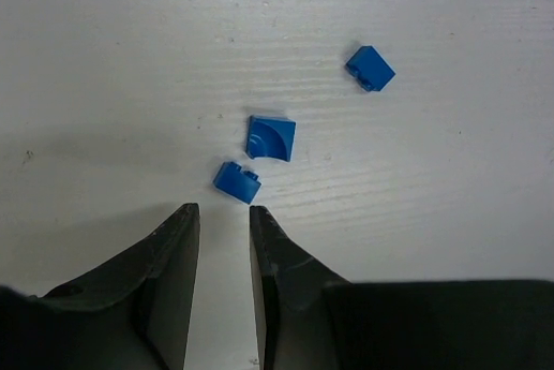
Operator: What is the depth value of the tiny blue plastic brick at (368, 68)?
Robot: 0.162 m
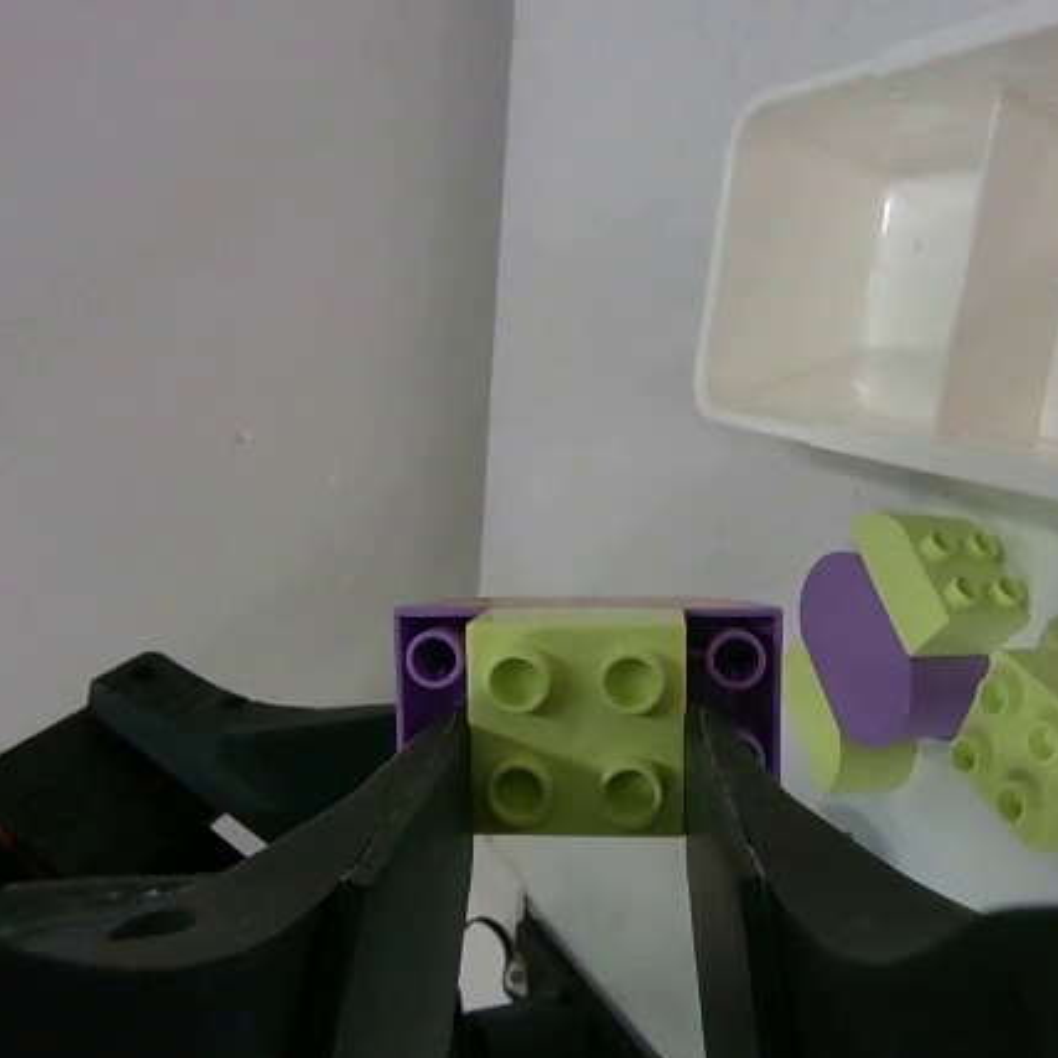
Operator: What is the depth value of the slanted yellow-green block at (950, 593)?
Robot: 0.265 m
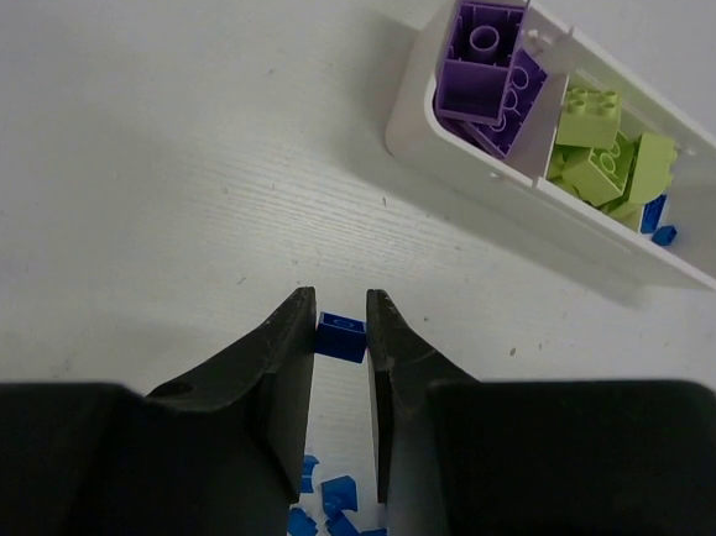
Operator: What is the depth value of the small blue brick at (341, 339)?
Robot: 0.148 m
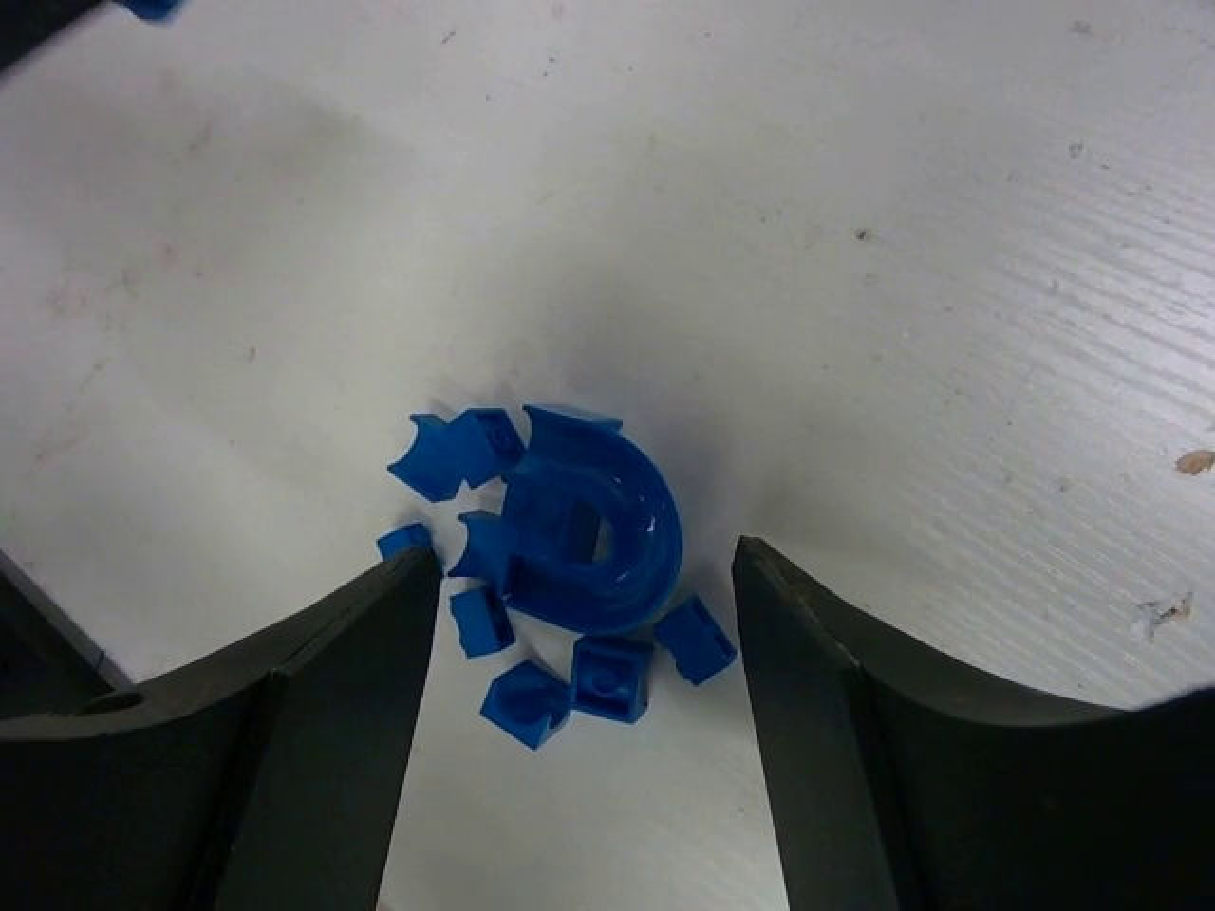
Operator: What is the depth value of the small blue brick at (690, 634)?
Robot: 0.159 m
